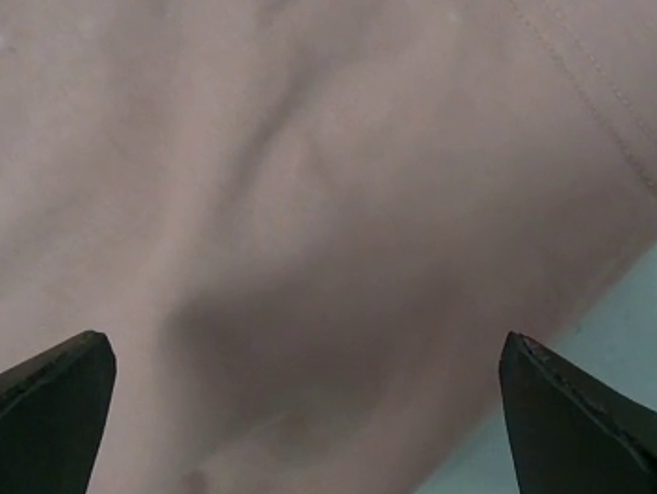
Relative to the camera, pixel (424,143) sits at a depth of 18 centimeters.
Between pixel (622,73) and pixel (329,489), the more distant from the lens is pixel (329,489).
Measured point to point, pixel (43,327) and pixel (520,153) are 14 centimeters apart.
